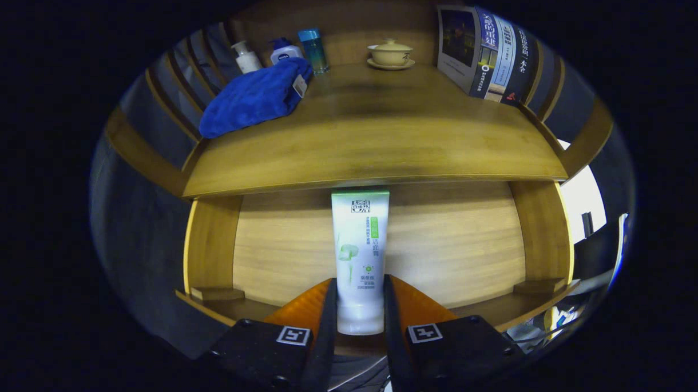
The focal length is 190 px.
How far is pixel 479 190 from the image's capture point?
0.269 meters

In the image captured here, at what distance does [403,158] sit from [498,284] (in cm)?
26.9

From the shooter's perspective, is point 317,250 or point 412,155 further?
point 317,250

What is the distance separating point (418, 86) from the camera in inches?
9.69

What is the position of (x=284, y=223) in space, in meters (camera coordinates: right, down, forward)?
(-0.108, 0.051, 0.296)

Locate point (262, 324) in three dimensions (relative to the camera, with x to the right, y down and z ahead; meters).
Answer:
(-0.042, 0.067, 0.059)

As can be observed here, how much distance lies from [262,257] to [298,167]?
0.636 ft

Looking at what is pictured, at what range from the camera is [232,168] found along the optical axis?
215 millimetres

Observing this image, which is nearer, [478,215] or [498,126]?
[498,126]

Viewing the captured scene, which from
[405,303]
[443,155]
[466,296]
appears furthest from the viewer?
[466,296]

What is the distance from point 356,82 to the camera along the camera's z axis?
278 millimetres

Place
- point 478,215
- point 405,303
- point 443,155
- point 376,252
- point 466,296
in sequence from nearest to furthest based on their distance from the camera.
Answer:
point 405,303 → point 376,252 → point 443,155 → point 466,296 → point 478,215

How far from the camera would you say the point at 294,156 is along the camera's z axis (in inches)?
7.90

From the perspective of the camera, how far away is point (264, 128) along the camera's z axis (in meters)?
0.243

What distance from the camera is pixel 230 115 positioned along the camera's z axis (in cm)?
21.4

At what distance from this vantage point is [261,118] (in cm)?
21.9

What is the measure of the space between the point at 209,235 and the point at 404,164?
30.6cm

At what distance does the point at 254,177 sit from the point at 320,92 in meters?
0.205

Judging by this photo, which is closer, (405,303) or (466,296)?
(405,303)

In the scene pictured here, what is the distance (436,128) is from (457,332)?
0.218 metres

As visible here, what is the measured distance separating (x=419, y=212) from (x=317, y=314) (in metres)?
0.231

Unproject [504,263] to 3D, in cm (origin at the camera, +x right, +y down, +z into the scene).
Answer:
(24.9, 12.1, 20.4)

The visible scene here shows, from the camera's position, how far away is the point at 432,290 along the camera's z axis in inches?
8.37
